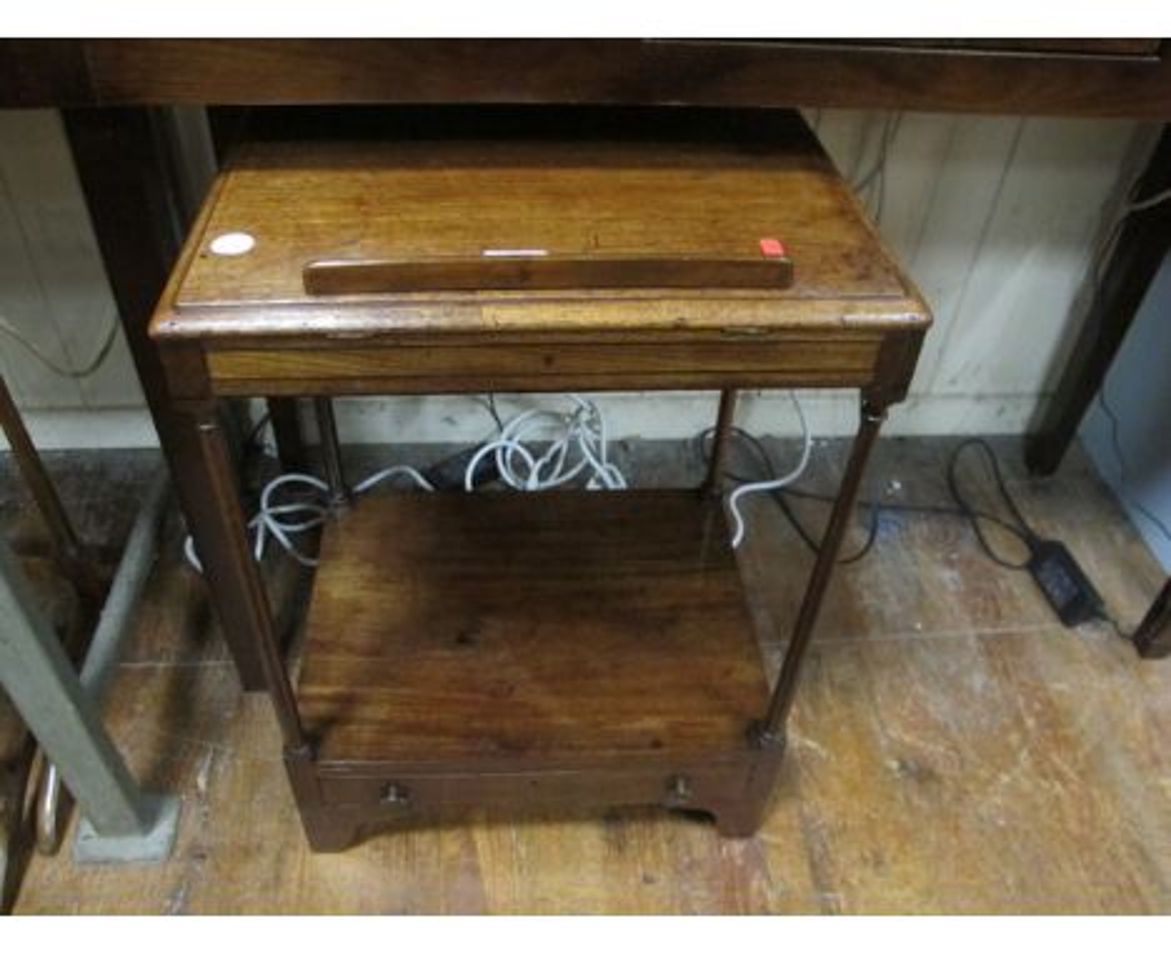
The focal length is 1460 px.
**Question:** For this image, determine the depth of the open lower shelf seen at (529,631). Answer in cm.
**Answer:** 137.5 centimetres

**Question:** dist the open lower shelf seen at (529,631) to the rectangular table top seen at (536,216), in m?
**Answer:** 0.485 metres

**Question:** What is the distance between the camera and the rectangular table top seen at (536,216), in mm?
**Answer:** 1019 millimetres

